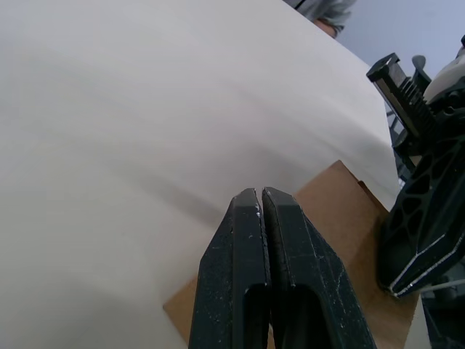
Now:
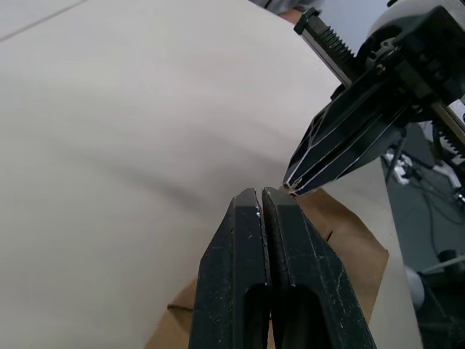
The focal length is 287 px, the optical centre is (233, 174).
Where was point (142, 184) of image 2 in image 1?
[171, 148]
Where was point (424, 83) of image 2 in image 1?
out of view
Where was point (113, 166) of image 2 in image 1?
[144, 126]
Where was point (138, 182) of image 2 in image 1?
[168, 145]
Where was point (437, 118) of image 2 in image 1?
out of view
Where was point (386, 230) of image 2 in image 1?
hidden
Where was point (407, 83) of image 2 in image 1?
out of view
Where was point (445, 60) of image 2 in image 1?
out of view
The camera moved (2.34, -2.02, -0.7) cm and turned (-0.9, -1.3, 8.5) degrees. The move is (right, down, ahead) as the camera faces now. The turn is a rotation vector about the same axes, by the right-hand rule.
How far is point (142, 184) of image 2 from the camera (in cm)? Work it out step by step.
In image 1: (171, 148)
Lens distortion: small
With the camera's turn undone = (171, 148) rotated by (0.9, 1.3, -8.5) degrees = (174, 153)
Parallax in x = 174 - 142 = 32 px
Pixels from centre = 174 - 233 = -59 px
Depth = (focal length * move right - pixels from centre * move ahead) / parallax = (287 * 2.34 - (-59) * (-0.7)) / 32 = (671.58 - 41.3) / 32 = 630.28 / 32 = 19.7 cm
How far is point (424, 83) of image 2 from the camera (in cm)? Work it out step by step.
In image 1: out of view, so can't triangulate
Estimated depth ≈ 11.8 cm
